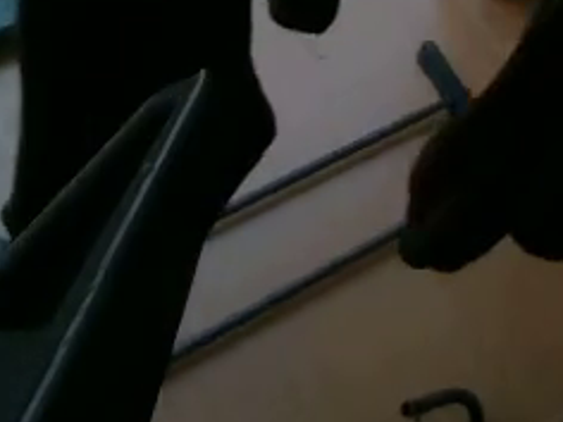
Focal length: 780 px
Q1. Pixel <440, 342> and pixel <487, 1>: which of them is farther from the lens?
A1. Pixel <487, 1>.

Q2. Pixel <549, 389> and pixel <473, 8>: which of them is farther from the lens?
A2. Pixel <473, 8>.

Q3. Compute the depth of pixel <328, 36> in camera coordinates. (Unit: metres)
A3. Around 1.45m.

